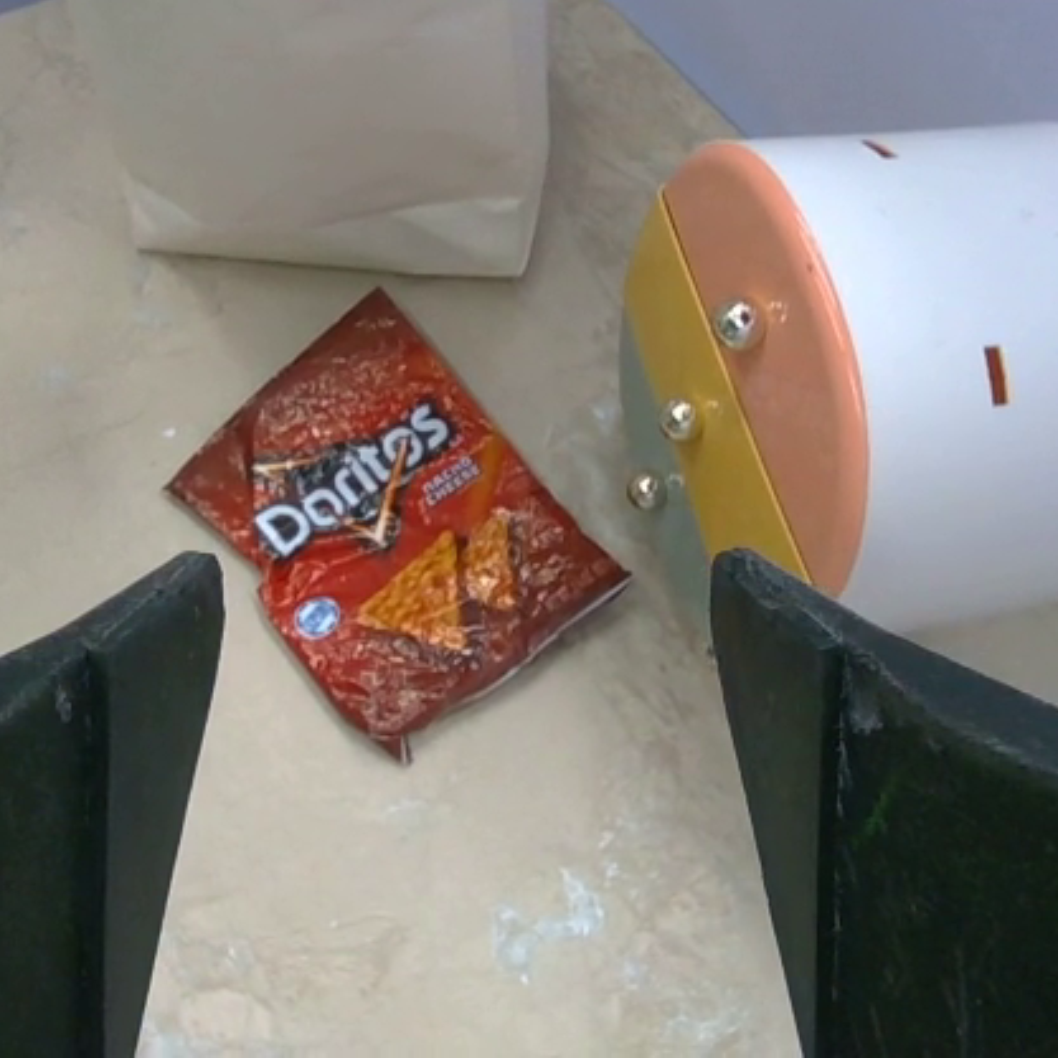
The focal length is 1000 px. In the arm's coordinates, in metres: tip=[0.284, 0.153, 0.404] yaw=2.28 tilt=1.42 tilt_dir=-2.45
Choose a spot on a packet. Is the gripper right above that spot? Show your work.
Packet: pixel (419, 561)
Spot straight below the gripper: (420, 892)
Offset right in the image ≈ -0.004 m
Offset up in the image ≈ 0.166 m
Image right, in the arm's axes = (cos(yaw), sin(yaw)) = (cos(2.28), sin(2.28)) = (-0.651, 0.759)
Image up, in the arm's axes = (-sin(yaw), cos(yaw)) = (-0.759, -0.651)
Move = offset right · image right + offset up · image up = -0.004 · (-0.651, 0.759) + 0.166 · (-0.759, -0.651) = (-0.123, -0.111) m
New position = tip + move = (0.284, 0.153) + (-0.123, -0.111) = (0.161, 0.042) m
Length of the move = √((-0.123)² + (-0.111)²) = 0.166 m
Lined up (within 0.02 m)? 0.166 ≥ 0.02, so no
